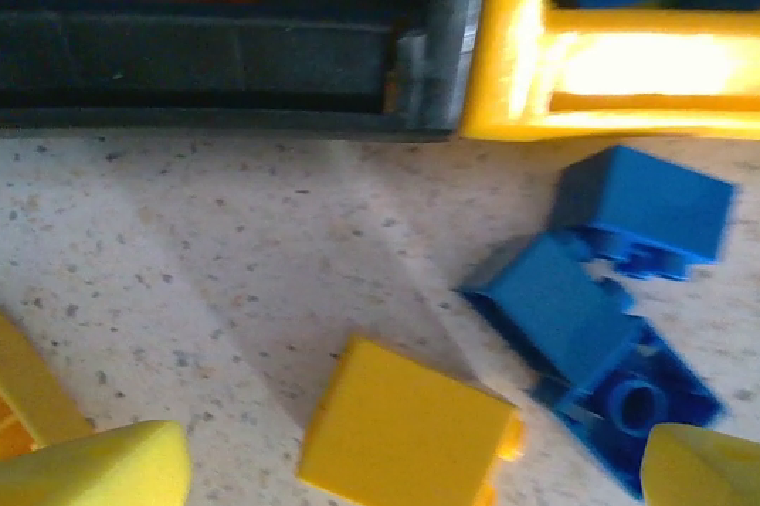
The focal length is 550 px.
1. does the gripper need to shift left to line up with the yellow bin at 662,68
No
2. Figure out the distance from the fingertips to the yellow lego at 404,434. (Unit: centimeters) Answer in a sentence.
Right now, the yellow lego at 404,434 is 2.5 centimeters from the gripper tips.
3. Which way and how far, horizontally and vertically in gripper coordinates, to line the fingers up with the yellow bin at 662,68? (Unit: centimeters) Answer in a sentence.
To center the yellow bin at 662,68 on the tool axis, the gripper moves 5.1 centimeters right and 5.4 centimeters up.
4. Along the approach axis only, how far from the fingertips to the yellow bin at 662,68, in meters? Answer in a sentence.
Projected onto the approach axis, the distance from the fingertips to the yellow bin at 662,68 comes to 0.052 meters.
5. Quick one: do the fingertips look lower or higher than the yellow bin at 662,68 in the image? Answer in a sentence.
In the image, the fingertips appear lower than the yellow bin at 662,68.
